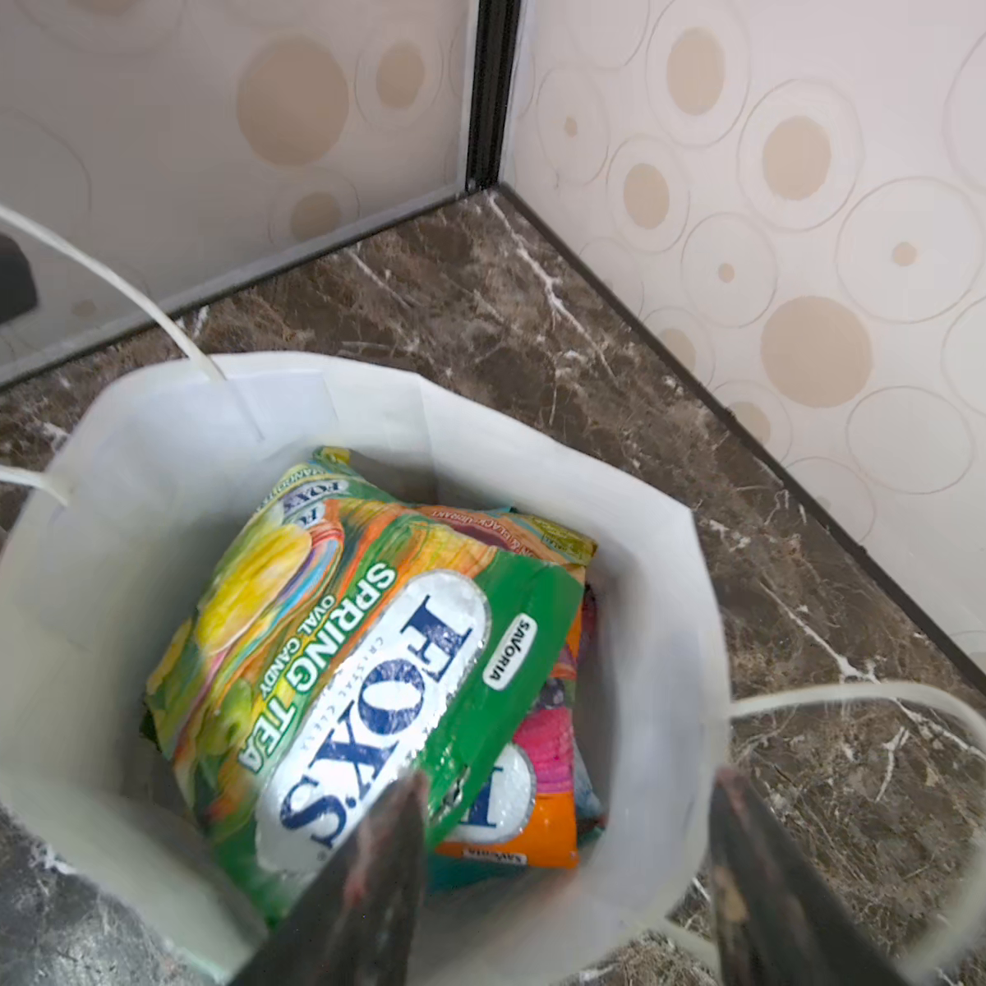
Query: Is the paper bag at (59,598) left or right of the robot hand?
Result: Going by the photo, left.
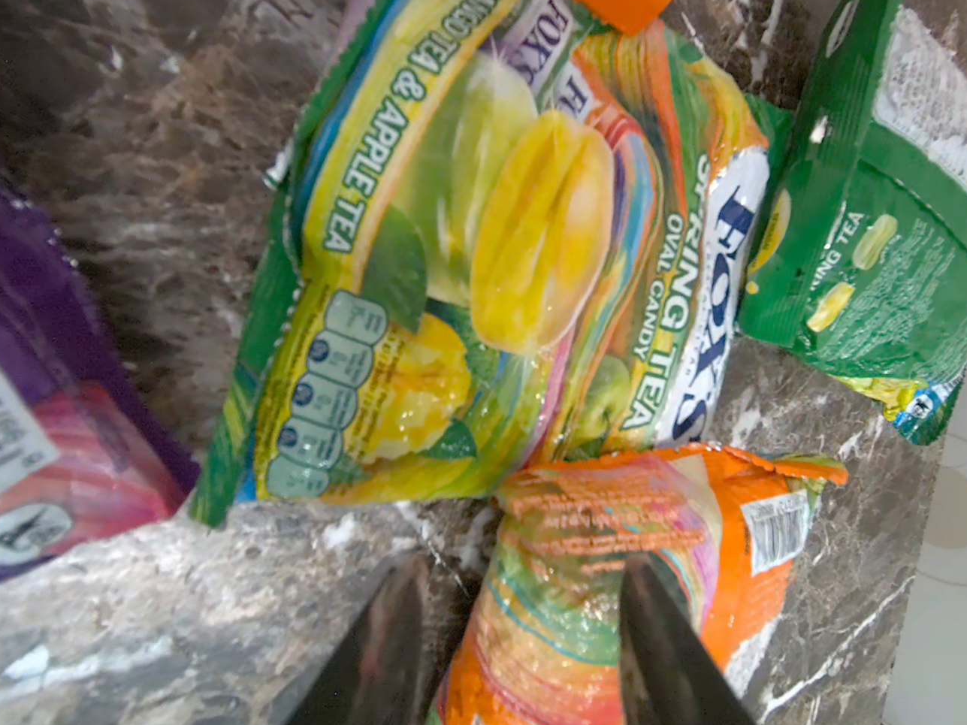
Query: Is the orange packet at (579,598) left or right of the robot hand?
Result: Going by the photo, right.
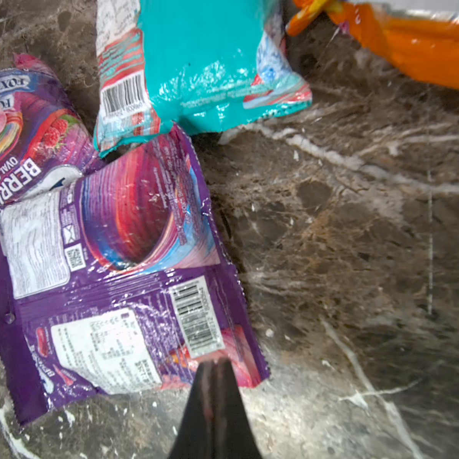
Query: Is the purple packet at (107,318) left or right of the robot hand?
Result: Going by the photo, left.
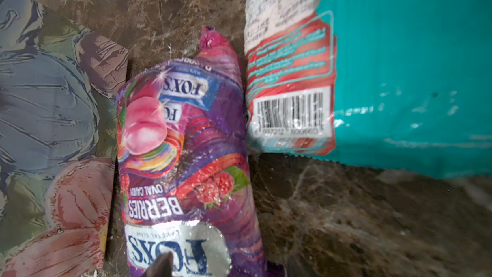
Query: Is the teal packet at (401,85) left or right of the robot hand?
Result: Going by the photo, right.
